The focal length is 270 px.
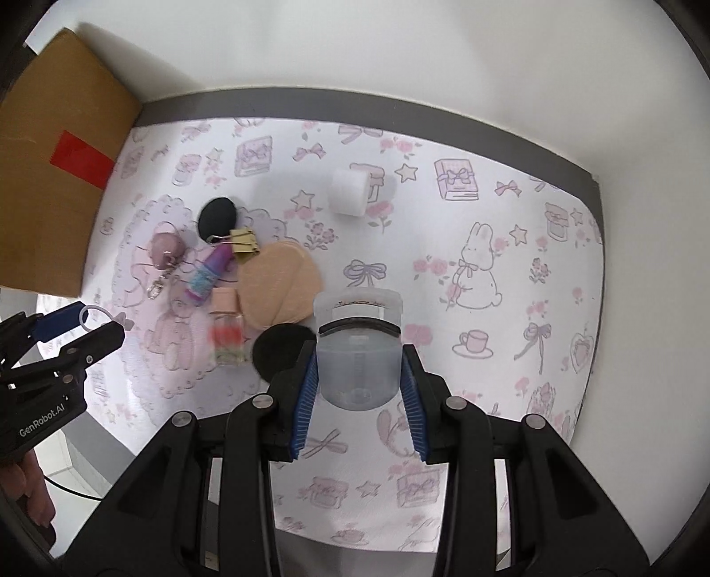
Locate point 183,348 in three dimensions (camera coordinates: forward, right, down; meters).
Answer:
(0.202, -0.154, 0.061)

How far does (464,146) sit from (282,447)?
0.257m

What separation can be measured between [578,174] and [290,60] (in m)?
0.323

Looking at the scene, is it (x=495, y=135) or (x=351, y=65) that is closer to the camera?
(x=351, y=65)

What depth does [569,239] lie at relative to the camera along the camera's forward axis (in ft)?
0.662

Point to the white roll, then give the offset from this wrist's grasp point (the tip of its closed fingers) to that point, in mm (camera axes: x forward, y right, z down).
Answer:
(349,191), offset (65, -6, -101)

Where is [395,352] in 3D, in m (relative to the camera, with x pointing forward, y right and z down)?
(0.110, 0.016, 0.030)

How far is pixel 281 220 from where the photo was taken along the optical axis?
21.2cm

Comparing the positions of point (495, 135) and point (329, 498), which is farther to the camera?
point (495, 135)

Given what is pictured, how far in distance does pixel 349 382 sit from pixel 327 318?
0.028 m

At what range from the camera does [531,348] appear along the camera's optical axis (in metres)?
0.192

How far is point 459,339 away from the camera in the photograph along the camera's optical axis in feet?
0.642

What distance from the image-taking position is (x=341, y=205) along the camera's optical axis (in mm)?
202

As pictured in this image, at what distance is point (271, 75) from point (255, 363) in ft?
0.917

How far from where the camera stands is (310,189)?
215mm

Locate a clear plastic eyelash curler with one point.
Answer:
(358, 342)

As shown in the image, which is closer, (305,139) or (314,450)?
(314,450)

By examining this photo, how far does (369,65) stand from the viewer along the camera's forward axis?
0.630ft

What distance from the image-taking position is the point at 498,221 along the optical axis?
0.206 m
